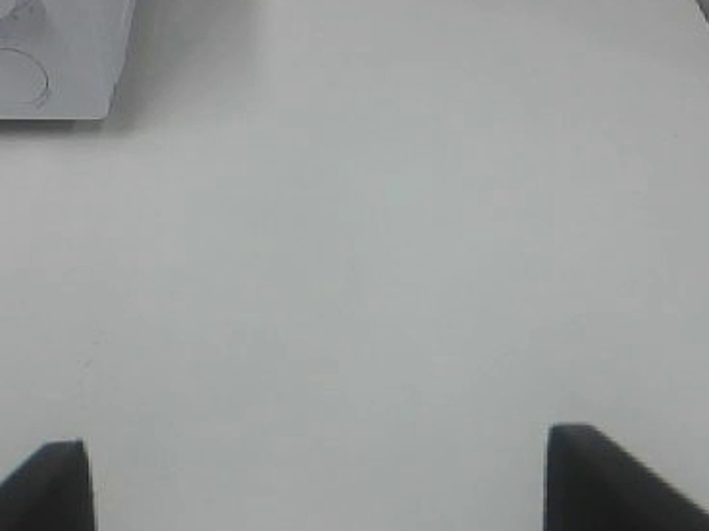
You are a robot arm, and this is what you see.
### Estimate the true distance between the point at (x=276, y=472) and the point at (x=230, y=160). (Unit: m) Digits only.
0.195

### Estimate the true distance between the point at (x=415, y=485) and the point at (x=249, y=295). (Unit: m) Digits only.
0.124

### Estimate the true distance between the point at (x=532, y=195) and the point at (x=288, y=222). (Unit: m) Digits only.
0.133

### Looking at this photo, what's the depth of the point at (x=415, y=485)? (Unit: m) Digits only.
0.399

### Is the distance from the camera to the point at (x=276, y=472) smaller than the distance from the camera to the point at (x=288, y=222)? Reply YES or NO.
YES

